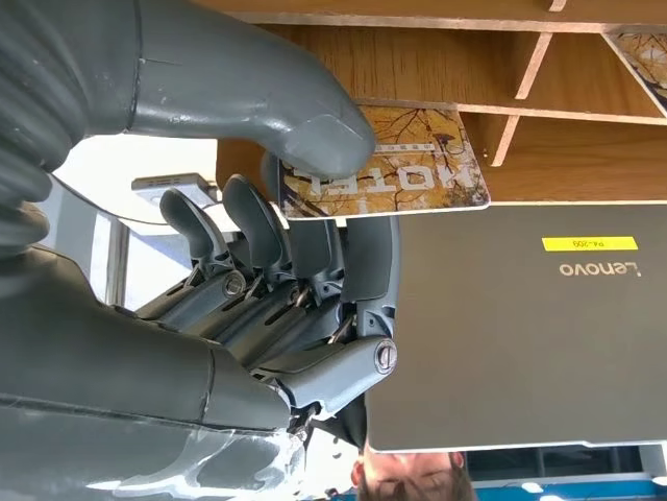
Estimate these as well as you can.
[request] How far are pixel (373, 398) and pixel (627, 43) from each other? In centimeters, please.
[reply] around 21 centimeters
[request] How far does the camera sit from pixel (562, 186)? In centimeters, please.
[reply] around 16 centimeters
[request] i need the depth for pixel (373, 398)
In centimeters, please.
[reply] around 26 centimeters
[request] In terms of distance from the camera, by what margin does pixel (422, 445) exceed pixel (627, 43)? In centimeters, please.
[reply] around 13 centimeters
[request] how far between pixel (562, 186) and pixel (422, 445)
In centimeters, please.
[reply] around 16 centimeters
